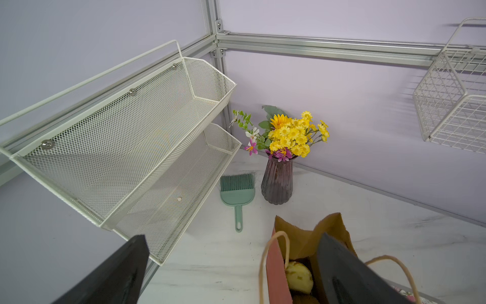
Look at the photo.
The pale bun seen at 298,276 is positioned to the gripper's right.
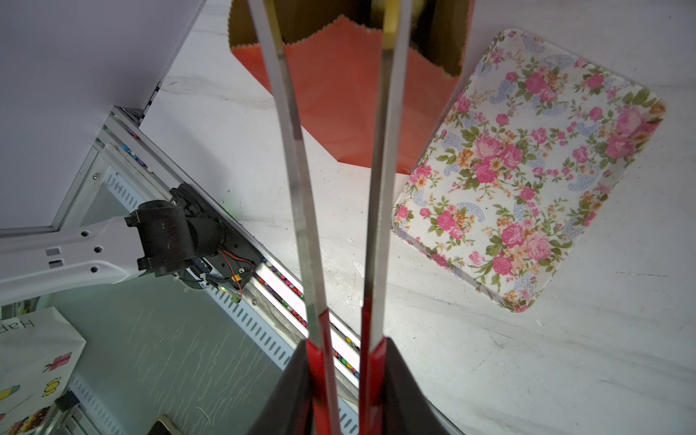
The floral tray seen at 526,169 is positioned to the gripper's right.
